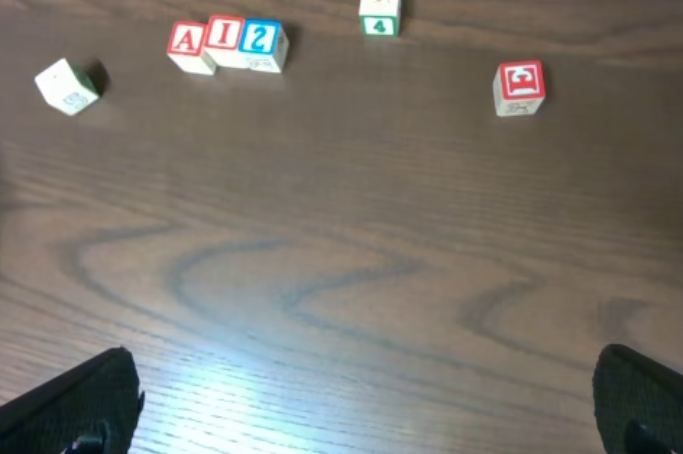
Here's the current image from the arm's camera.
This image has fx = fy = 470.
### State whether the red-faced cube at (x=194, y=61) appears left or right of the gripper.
left

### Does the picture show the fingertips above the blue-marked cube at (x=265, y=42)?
no

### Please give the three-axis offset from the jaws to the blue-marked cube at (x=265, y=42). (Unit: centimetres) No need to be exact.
left 8 / up 4 / forward 32

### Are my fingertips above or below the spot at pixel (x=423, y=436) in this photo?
above

